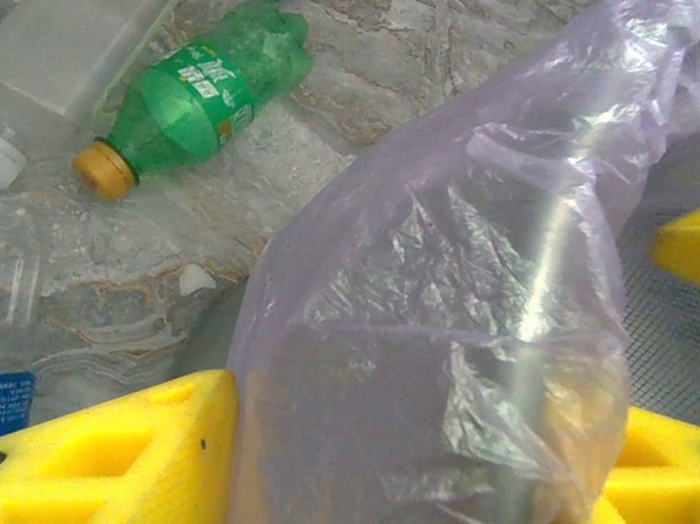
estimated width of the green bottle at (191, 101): 5 centimetres
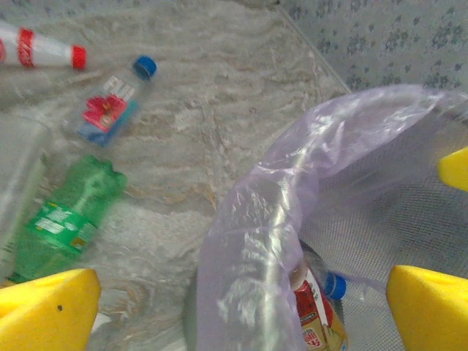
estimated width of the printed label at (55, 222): 3 centimetres
